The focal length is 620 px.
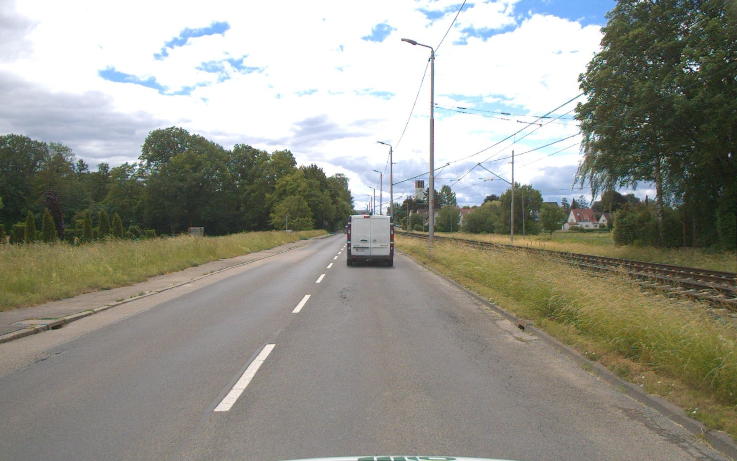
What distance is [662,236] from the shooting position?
142 ft

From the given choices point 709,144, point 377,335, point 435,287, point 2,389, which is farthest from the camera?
point 709,144

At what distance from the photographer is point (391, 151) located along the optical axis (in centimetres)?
5878

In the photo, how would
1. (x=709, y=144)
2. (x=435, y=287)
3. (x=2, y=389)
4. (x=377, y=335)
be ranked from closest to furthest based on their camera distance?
(x=2, y=389) < (x=377, y=335) < (x=435, y=287) < (x=709, y=144)

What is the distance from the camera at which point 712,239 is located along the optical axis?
39.6 metres

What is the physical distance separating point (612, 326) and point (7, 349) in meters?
7.68

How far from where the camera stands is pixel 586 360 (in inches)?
281

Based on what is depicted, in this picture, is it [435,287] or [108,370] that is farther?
[435,287]

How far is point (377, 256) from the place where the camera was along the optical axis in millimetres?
23234

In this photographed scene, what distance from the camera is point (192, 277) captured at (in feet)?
64.2

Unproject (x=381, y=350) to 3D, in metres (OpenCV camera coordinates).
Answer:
(0.09, 1.49, 7.86)

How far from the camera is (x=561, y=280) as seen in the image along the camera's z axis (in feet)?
30.3

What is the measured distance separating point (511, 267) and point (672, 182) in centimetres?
3421

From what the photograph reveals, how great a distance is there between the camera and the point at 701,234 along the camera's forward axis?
135 ft

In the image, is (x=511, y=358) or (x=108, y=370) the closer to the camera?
(x=108, y=370)

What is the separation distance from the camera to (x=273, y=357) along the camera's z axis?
7290 millimetres

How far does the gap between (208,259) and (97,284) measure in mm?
11447

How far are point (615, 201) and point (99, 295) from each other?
39916 millimetres

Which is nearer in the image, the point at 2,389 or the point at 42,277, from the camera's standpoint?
the point at 2,389

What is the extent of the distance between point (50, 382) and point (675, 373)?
245 inches

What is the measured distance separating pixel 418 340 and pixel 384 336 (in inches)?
19.0

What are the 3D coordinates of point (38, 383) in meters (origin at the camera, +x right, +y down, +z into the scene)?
(-3.38, 1.50, 6.24)

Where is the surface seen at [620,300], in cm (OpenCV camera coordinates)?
(271, 78, 682)
